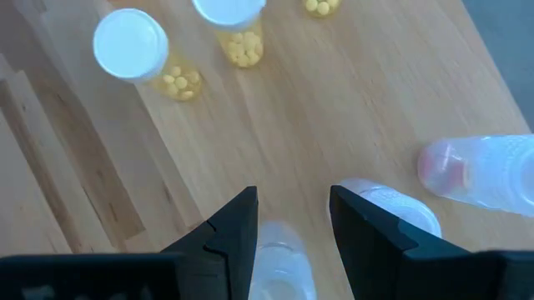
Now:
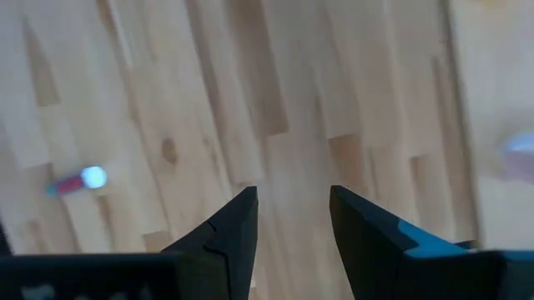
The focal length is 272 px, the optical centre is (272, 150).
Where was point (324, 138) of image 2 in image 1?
[182, 228]
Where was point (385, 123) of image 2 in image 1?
hidden
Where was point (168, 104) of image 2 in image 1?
[13, 234]
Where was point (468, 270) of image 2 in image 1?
on the gripper
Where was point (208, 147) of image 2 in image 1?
hidden
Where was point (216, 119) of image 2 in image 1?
[67, 236]
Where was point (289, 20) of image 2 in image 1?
[115, 121]
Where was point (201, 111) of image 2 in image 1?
[50, 232]
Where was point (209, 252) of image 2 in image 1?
on the gripper
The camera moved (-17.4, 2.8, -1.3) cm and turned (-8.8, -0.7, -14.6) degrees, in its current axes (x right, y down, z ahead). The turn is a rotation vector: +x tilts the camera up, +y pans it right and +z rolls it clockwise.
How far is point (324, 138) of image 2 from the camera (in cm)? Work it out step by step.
In image 1: (182, 228)
Lens distortion: small
With the camera's turn undone = (182, 228) rotated by (8.8, 0.7, 14.6) degrees = (177, 161)
Disparity in x = 177 − 324 = -147 px
Pixels from centre = 177 − 272 = -95 px
Depth = (focal length × move right − pixels from centre × move ahead) ÷ disparity = (272 × (-17.4) − (-95) × (-1.3)) ÷ (-147) = (-4732.8 − 123.5) ÷ (-147) = -4856.3 ÷ (-147) = 33.0 cm
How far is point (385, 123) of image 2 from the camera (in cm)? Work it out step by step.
In image 1: hidden, so can't triangulate
Depth ≈ 32.2 cm
